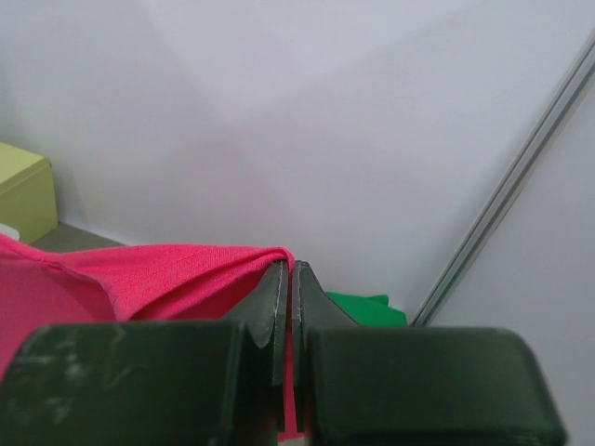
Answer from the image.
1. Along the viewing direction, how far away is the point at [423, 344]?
0.034 meters
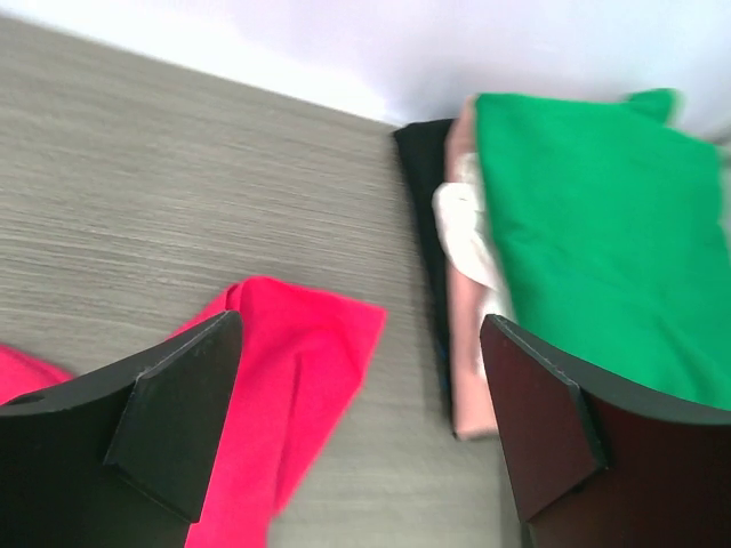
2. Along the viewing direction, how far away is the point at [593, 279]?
0.268 meters
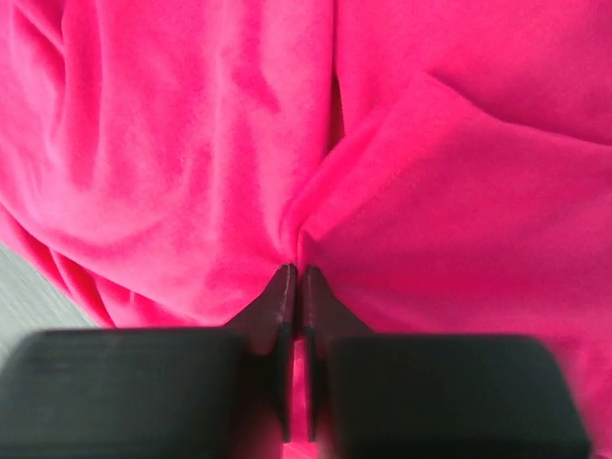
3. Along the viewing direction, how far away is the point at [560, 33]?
0.112 meters
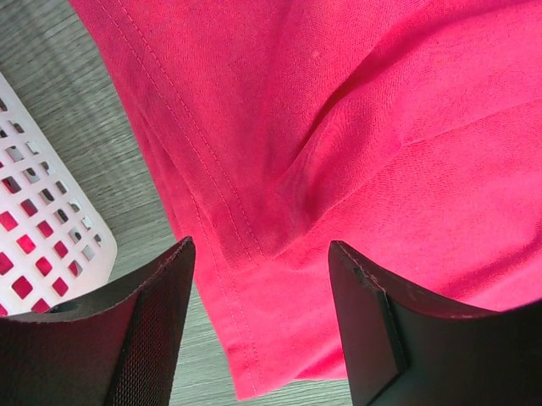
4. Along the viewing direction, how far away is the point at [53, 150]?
0.164 meters
